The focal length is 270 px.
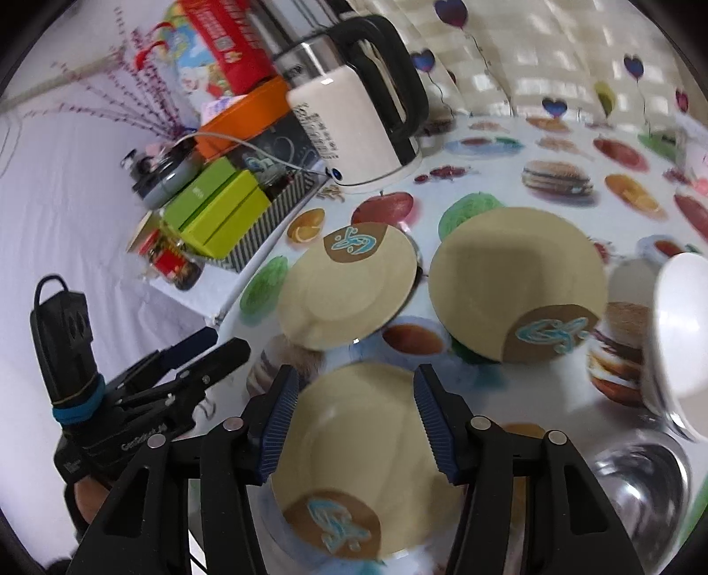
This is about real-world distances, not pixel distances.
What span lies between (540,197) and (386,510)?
31.9cm

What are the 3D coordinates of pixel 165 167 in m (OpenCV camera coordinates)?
(-0.337, -0.238, 0.357)

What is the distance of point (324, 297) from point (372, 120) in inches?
8.96

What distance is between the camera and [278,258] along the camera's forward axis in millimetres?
366

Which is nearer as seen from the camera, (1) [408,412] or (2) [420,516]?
(2) [420,516]

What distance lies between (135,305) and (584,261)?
1205mm

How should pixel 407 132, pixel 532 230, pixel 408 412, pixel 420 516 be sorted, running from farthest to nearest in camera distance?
pixel 407 132 → pixel 532 230 → pixel 408 412 → pixel 420 516

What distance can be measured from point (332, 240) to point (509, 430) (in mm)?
257

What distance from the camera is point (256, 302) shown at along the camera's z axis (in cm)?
33.6

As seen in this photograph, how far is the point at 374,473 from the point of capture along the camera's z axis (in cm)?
16.0

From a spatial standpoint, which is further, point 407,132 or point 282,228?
point 282,228

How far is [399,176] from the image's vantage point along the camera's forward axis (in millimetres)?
345

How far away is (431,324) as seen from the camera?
211mm

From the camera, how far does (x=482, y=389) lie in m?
0.17

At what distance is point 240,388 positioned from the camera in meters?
0.27

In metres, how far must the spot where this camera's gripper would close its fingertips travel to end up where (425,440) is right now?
0.07

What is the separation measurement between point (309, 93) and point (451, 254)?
258mm

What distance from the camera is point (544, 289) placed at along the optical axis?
0.560ft

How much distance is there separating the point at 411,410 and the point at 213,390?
241 mm

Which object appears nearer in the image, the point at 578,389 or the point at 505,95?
the point at 578,389

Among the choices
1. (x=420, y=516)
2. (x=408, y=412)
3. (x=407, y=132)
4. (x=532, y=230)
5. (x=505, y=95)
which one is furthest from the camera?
(x=505, y=95)

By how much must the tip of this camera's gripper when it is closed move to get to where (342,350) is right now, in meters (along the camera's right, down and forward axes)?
(-0.011, 0.008, 0.108)

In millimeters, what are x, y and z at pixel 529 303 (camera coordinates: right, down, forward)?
(131, 2, 173)

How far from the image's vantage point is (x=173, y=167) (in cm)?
35.8

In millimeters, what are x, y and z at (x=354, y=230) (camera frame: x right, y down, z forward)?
(1, -79, 297)

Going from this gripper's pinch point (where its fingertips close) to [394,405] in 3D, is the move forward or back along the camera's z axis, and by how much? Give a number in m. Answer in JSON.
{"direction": "forward", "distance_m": 0.049}

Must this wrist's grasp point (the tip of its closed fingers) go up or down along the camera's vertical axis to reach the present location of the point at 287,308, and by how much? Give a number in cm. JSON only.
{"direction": "up", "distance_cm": 2.9}
